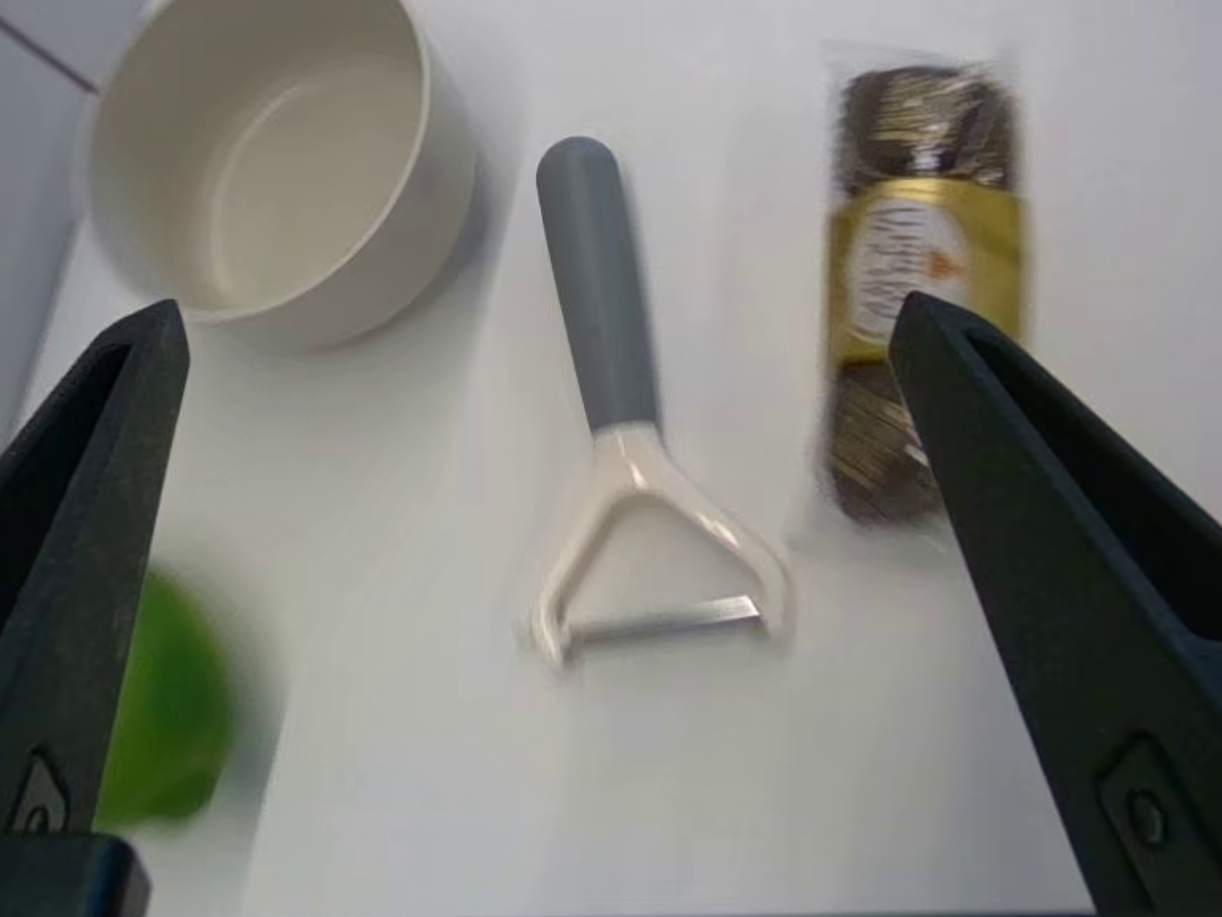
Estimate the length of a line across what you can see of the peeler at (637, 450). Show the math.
Physical size ~ 14.1 cm
Edge pixels: (592, 141), (664, 634)
Size in pixels = sqrt((664 - 592)**2 + (634 - 141)**2) = 498 px
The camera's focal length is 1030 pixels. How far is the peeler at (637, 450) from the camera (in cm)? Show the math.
Distance = focal length * physical size / size in pixels = 1030 * 14.1 / 498 = 29.2 cm
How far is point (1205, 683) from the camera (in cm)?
7.1
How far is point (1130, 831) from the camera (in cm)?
8.1
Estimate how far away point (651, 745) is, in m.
0.268
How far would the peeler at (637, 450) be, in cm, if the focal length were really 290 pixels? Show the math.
Distance = focal length * physical size / size in pixels = 290 * 14.1 / 498 = 8.2 cm
